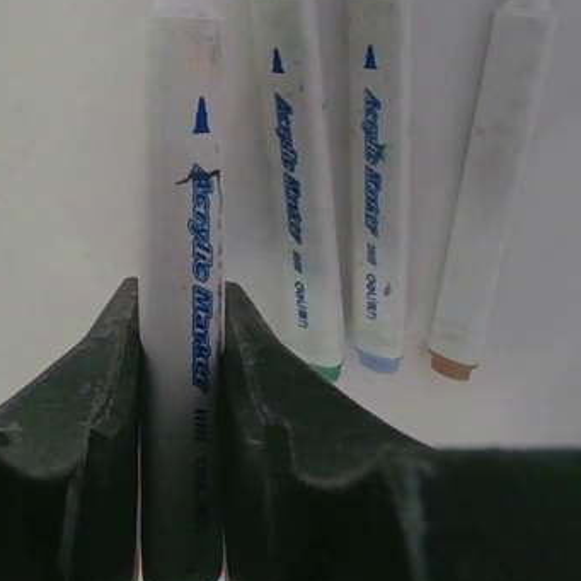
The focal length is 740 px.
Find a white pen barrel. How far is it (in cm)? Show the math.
Pixel: (183, 297)
Endpoints: (140, 310), (224, 310)
Apparent span = 224 - 140 = 84 px
True span ≈ 1.2 cm
Distance from the camera = focal length * true span / apparent span = 740 * 1.2 / 84 = 10.6 cm
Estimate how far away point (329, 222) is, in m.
0.158
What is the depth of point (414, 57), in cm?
15.7
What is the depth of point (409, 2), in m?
0.146
